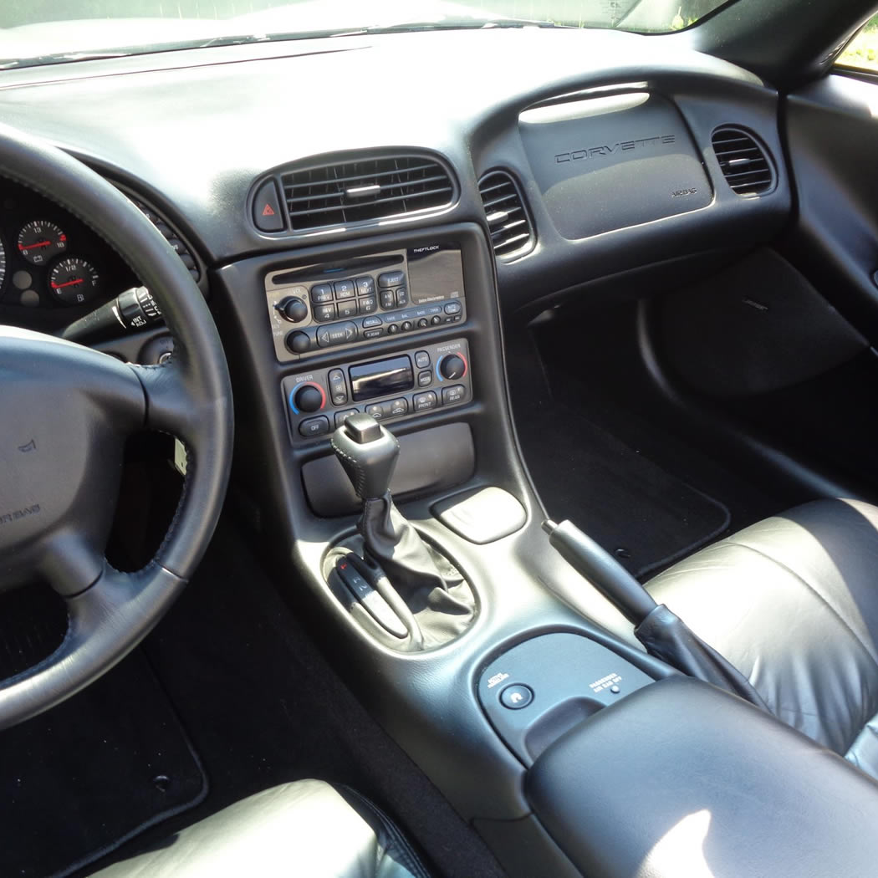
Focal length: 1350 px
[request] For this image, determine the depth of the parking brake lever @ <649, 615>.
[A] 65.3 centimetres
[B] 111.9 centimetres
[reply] [B] 111.9 centimetres
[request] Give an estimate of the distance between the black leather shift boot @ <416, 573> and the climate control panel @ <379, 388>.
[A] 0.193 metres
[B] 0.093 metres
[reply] [A] 0.193 metres
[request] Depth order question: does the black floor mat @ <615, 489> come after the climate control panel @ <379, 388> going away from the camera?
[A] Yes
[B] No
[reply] [A] Yes
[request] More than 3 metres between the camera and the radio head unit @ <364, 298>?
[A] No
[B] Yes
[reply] [A] No
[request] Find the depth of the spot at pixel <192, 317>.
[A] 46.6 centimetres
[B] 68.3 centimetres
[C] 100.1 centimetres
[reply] [C] 100.1 centimetres
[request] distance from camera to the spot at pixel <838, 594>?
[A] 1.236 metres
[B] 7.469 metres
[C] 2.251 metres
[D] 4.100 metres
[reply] [A] 1.236 metres
